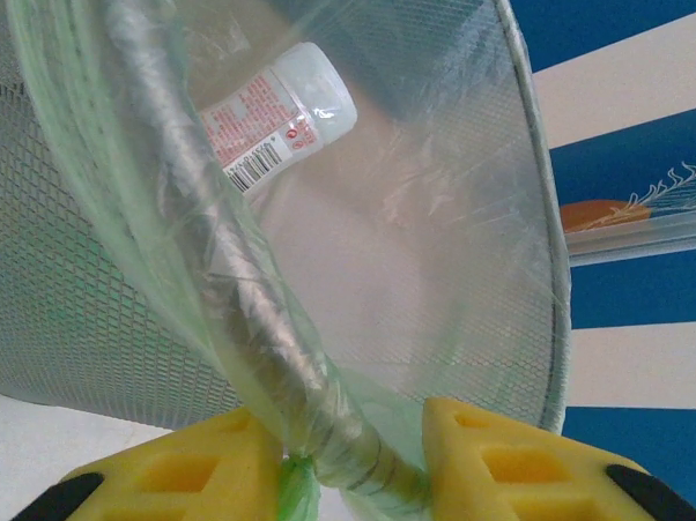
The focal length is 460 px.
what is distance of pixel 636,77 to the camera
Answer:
About 37.3 cm
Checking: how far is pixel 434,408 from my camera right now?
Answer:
About 8.5 cm
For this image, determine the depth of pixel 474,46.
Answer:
About 25.1 cm
